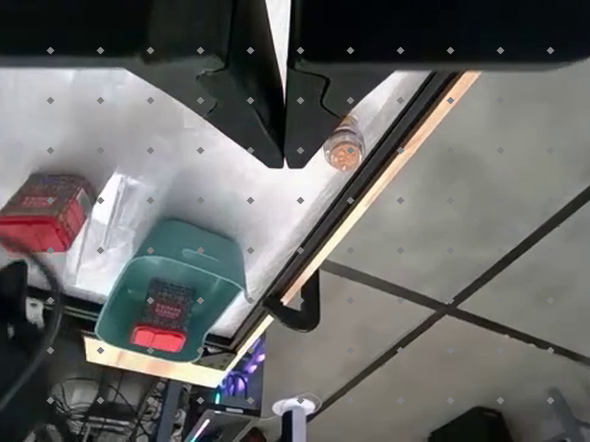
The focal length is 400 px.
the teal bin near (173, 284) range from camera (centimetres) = 59
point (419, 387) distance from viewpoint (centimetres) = 272
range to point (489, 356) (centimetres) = 247
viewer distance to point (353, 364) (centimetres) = 247
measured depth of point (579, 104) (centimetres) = 131
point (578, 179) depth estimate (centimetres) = 152
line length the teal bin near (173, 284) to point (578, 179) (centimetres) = 163
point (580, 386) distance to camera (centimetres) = 278
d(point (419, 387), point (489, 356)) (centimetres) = 54
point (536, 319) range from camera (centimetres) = 220
